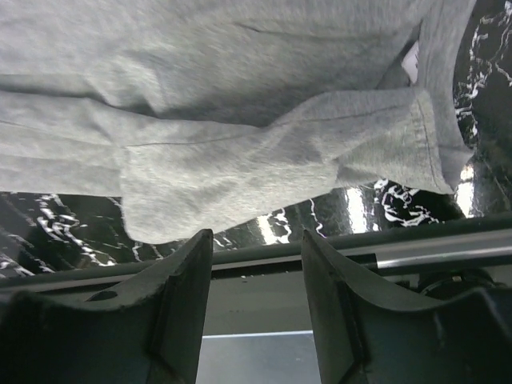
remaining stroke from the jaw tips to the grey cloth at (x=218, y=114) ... 11 centimeters
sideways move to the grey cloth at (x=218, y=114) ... 3 centimeters left
